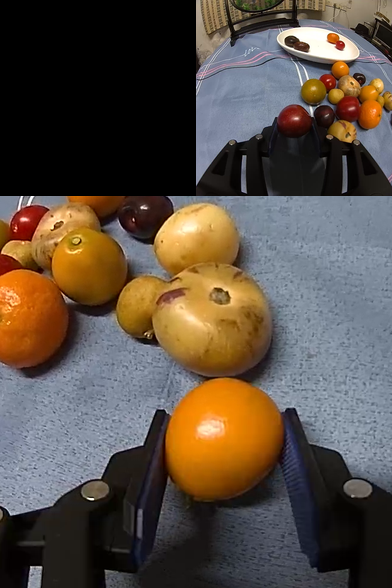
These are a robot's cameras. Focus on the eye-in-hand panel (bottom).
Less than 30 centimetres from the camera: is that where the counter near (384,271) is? Yes.
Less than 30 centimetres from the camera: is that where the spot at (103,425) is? Yes.
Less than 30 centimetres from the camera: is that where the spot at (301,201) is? Yes.
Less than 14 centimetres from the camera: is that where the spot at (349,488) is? Yes.
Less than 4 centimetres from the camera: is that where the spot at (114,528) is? No.
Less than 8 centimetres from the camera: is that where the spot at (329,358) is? No.
